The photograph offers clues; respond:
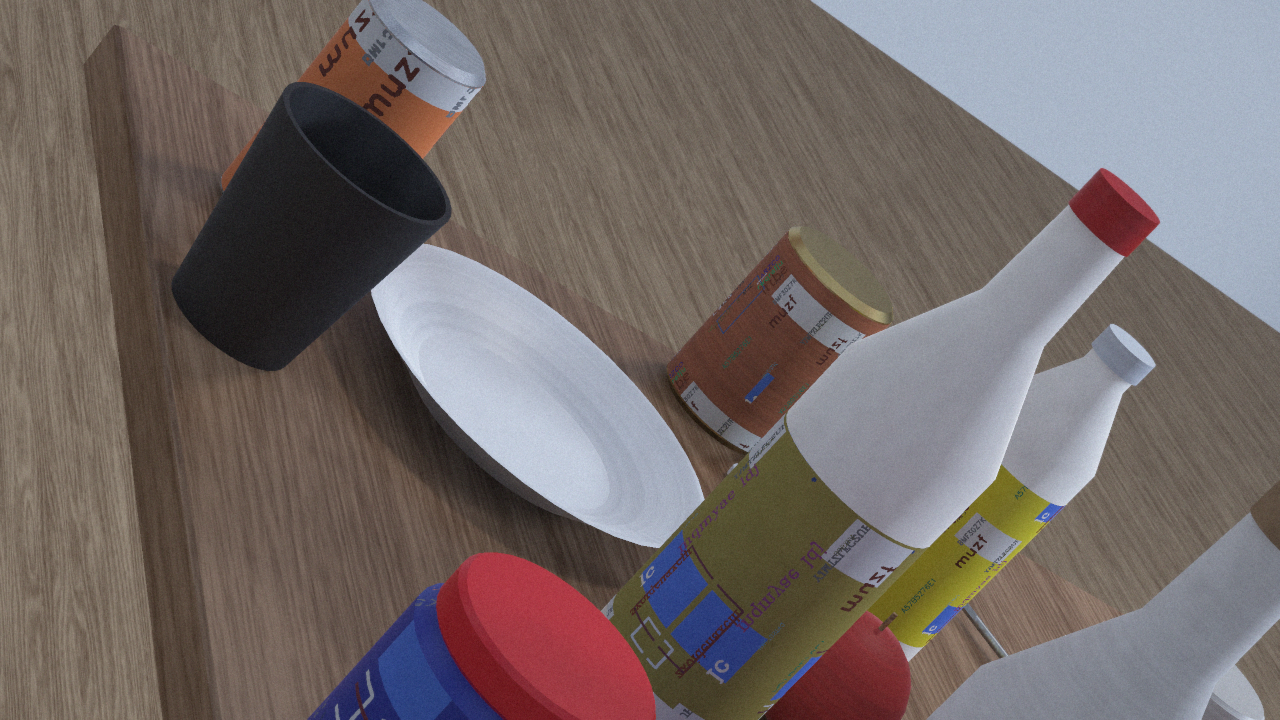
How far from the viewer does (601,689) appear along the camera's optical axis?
0.803 metres

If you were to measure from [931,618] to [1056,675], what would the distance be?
0.505 meters

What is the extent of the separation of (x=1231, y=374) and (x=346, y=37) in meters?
5.335

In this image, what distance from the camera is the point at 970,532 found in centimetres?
127.6

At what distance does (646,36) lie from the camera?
15.993 ft

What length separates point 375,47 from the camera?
3.738ft

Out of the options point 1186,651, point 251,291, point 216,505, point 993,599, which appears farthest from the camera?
point 993,599

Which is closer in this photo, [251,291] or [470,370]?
[251,291]

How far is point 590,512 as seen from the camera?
3.899 ft

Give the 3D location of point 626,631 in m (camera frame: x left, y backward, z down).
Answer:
(0.005, -1.015, 0.106)

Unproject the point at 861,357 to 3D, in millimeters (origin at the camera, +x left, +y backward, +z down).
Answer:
(-84, -979, -1)

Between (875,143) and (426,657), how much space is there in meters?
4.791

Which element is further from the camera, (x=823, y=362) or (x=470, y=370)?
(x=823, y=362)

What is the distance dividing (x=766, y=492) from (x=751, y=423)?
395 millimetres

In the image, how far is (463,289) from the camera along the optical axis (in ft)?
4.130

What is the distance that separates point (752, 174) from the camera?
4645mm

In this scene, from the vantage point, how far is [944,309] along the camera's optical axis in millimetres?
979
